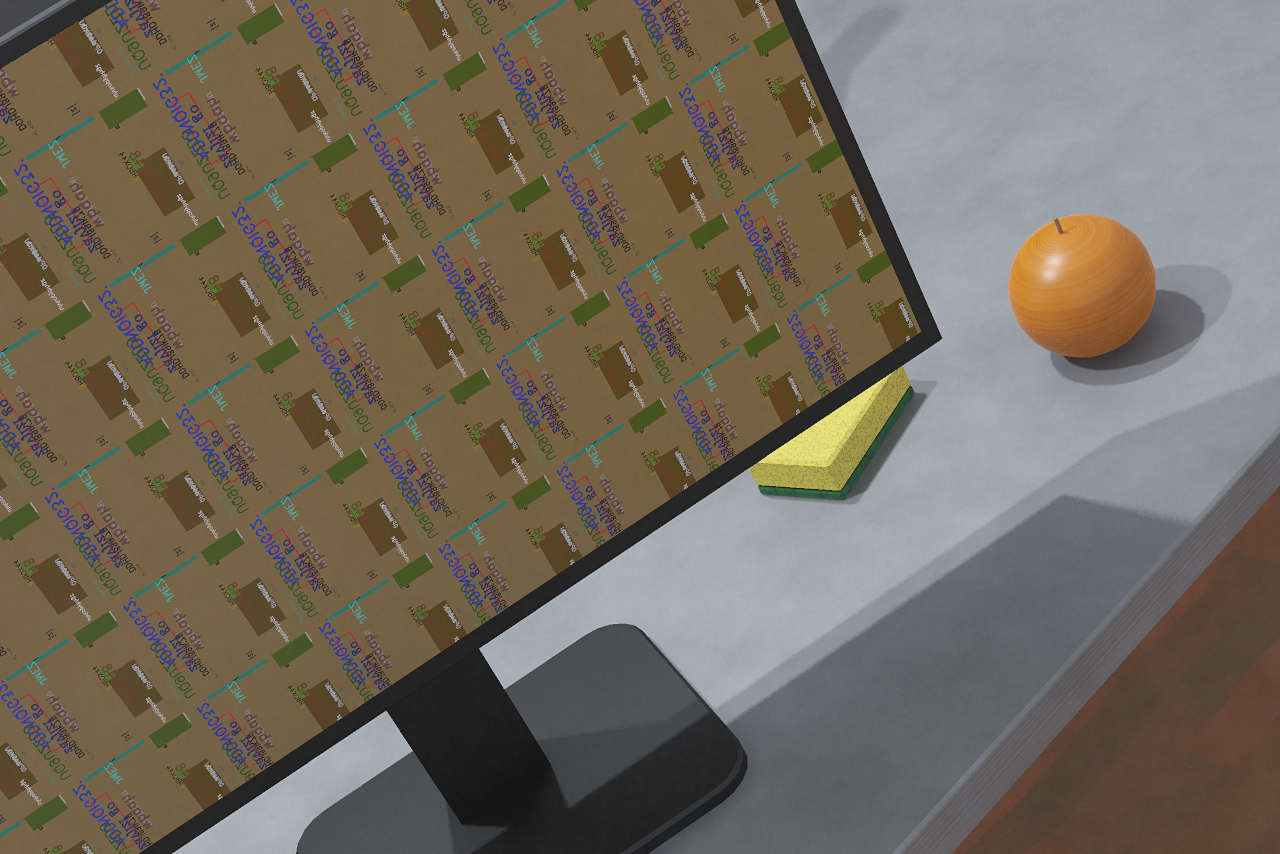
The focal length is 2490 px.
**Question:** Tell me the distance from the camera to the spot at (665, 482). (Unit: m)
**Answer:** 1.24 meters

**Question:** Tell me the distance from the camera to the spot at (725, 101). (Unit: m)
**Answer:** 1.17 meters

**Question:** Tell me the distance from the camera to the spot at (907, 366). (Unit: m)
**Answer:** 1.45 meters

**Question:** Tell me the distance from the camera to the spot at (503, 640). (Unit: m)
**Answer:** 1.40 meters

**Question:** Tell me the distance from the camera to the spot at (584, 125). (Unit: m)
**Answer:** 1.14 meters

